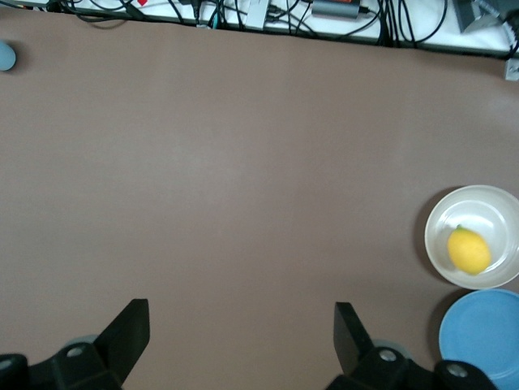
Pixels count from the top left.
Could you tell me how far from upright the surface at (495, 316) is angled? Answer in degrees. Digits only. 89
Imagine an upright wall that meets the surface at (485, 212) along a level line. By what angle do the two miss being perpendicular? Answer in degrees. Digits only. 4
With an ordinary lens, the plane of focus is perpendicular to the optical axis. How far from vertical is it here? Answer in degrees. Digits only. 85
